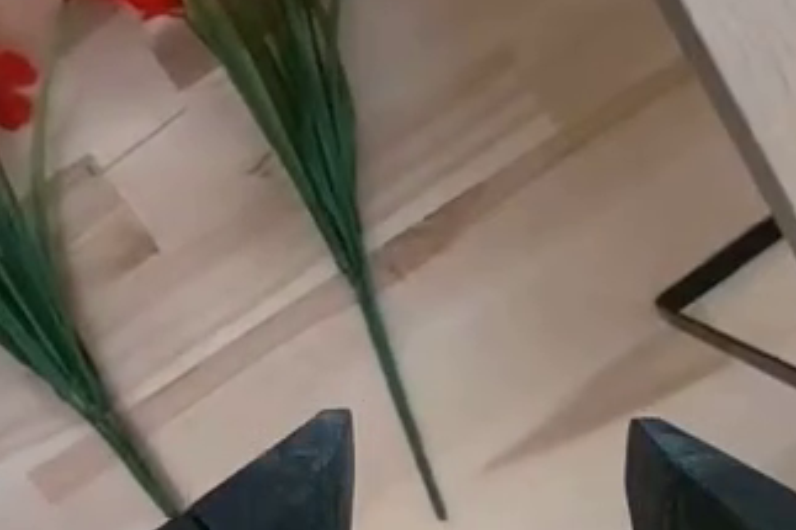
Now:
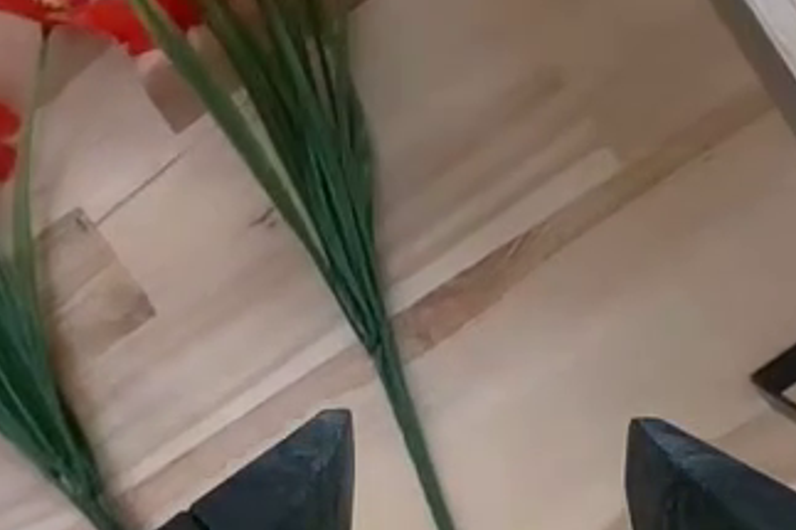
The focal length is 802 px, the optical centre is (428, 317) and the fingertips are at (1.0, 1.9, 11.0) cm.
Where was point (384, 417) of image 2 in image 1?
[361, 339]
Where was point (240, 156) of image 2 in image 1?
[250, 114]
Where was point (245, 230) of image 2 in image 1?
[240, 178]
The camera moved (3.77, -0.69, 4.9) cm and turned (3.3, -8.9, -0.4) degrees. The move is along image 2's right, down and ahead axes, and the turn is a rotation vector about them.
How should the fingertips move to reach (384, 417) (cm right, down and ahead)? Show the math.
In image 1: (361, 339)
Lens distortion: small
Corrected for the turn = (361, 339) rotated by (-3.3, 8.9, 0.4) degrees = (486, 385)
Shift in x = 486 − 384 = 102 px
Pixels from centre = 486 − 428 = 58 px
Depth = (focal length × move right − pixels from centre × move ahead) / shift = (802 × 3.77 − 58 × 4.9) / 102 = (3023.54 − 284.2) / 102 = 2739.34 / 102 = 26.9 cm
Right of the camera = (x − centre x) × depth / focal length = (384 − 428) × 26.9 / 802 = -1.5 cm
Down from the camera = (y − centre y) × depth / focal length = (417 − 317) × 26.9 / 802 = 3.4 cm
From the fingertips = (right, down, depth) − fingertips = (-1.5, 3.4, 26.9) − (1.0, 1.9, 11.0) = (-2.5, 1.5, 15.9) cm
Would the fingertips close on that exact spot? no
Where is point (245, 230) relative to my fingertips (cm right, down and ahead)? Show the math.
In image 1: (240, 178)
Lens distortion: small
Corrected for the turn = (240, 178) rotated by (-3.3, 8.9, 0.4) degrees = (370, 227)
Shift in x = 370 − 245 = 125 px
Pixels from centre = 370 − 428 = -58 px
Depth = (focal length × move right − pixels from centre × move ahead) / shift = (802 × 3.77 − (-58) × 4.9) / 125 = (3023.54 − (-284.2)) / 125 = 3307.74 / 125 = 26.5 cm
Right of the camera = (x − centre x) × depth / focal length = (245 − 428) × 26.5 / 802 = -6.0 cm
Down from the camera = (y − centre y) × depth / focal length = (230 − 317) × 26.5 / 802 = -2.9 cm
From the fingertips = (right, down, depth) − fingertips = (-6.0, -2.9, 26.5) − (1.0, 1.9, 11.0) = (-7.0, -4.8, 15.5) cm
Would the fingertips close on that exact spot? no
